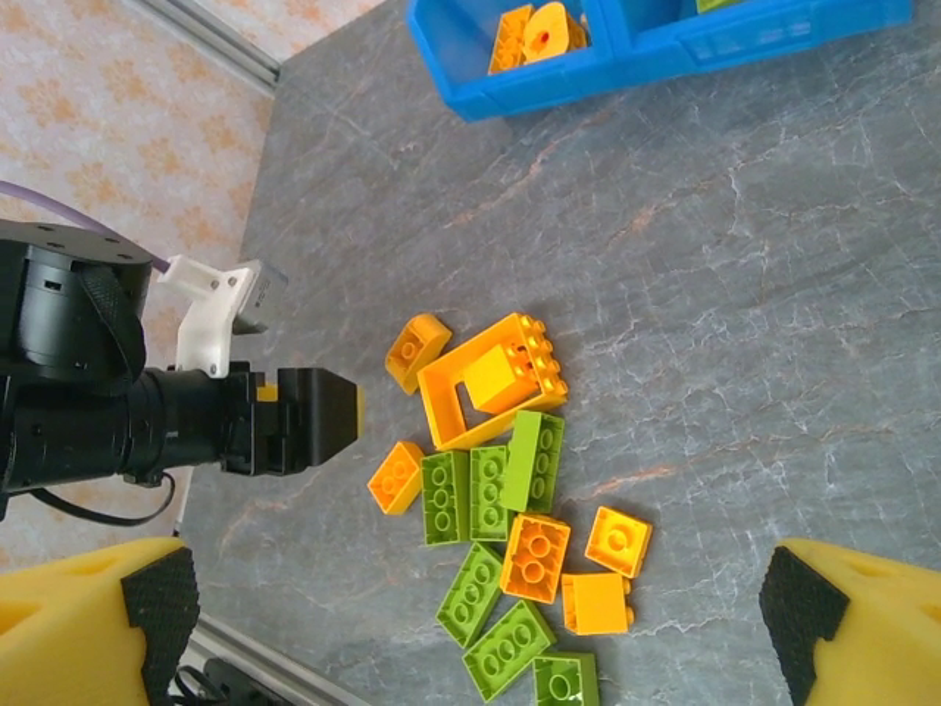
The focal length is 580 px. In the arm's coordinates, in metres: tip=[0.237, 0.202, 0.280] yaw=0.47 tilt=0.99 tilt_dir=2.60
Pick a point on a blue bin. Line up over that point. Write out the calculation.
Blue bin: pixel (644, 40)
Going straight down, the gripper lands at: (807, 552)
Gap right in the image ~ -0.028 m
Gap up in the image ~ 0.302 m
Image right, in the arm's axes = (cos(yaw), sin(yaw)) = (cos(0.47), sin(0.47)) = (0.892, 0.453)
Image up, in the arm's axes = (-sin(yaw), cos(yaw)) = (-0.453, 0.892)
Move = gap right * image right + gap up * image up = -0.028 * (0.892, 0.453) + 0.302 * (-0.453, 0.892) = (-0.162, 0.257) m
Goal = tip + move = (0.237, 0.202) + (-0.162, 0.257) = (0.075, 0.459) m
Length of the move = sqrt((-0.162)**2 + 0.257**2) = 0.304 m
Lined up before the move (within 0.02 m)? 0.304 >= 0.02, so no
